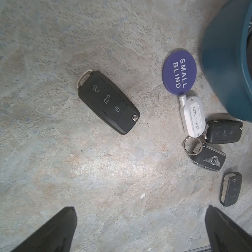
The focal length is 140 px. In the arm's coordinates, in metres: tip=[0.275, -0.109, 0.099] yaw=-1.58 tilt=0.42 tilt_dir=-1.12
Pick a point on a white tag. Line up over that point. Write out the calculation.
White tag: pixel (194, 116)
Going straight down, the gripper lands at: (115, 156)
Offset right in the image ≈ 0.103 m
Offset up in the image ≈ 0.041 m
Image right, in the arm's axes = (cos(yaw), sin(yaw)) = (cos(-1.58), sin(-1.58)) = (-0.009, -1.000)
Image up, in the arm's axes = (-sin(yaw), cos(yaw)) = (1.000, -0.009)
Move = offset right × image right + offset up × image up = 0.103 × (-0.009, -1.000) + 0.041 × (1.000, -0.009) = (0.040, -0.103) m
Goal = tip + move = (0.275, -0.109) + (0.040, -0.103) = (0.315, -0.212) m
Distance to move = √(0.040² + (-0.103)²) = 0.110 m
Lined up before the move (within 0.02 m)? 0.110 ≥ 0.02, so no
